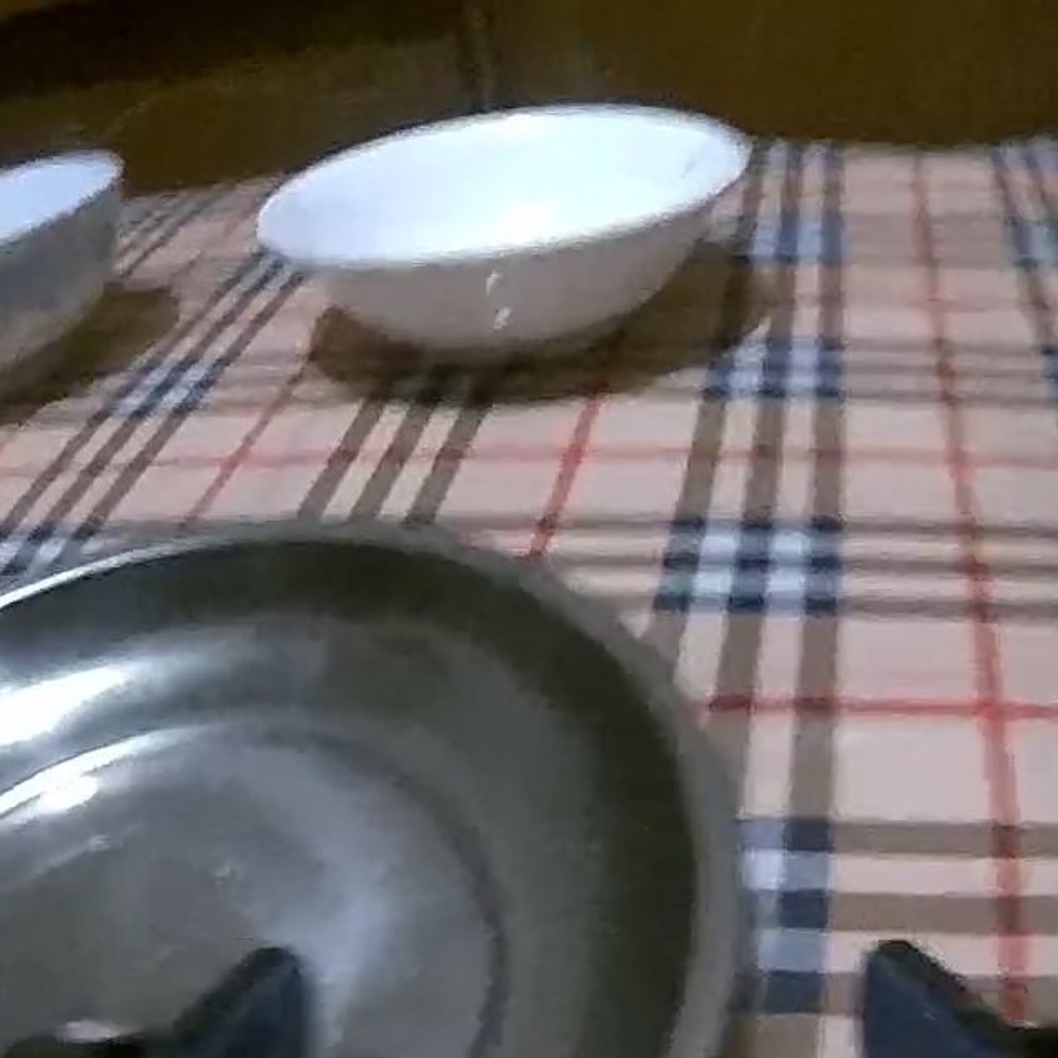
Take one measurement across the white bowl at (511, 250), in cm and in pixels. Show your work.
Actual size: about 11.7 cm
Edge pixels: (297, 262), (714, 201)
Size in pixels = sqrt((714 - 297)^2 + (262 - 201)^2) = 421 px
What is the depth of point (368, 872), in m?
0.216
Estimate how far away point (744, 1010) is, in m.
0.184
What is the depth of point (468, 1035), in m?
0.186
